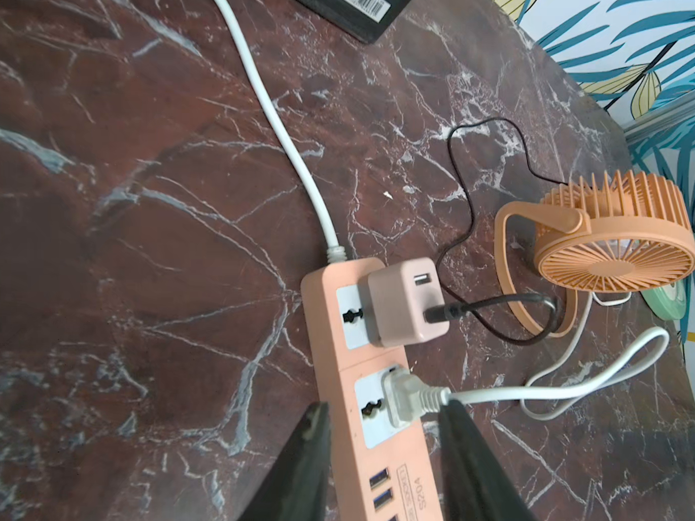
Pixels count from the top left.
Gripper needs to go left or right to reach the white plug at (400, 395)?
=> Right!
Check whether the end effector's approach axis comes within 1.6 centimetres of the pink USB charger at (404, 309).
=> no
Please estimate how far the white plug at (400, 395) lies ahead of the gripper tips along its pointing axis.
=> I'd say 7.0 centimetres.
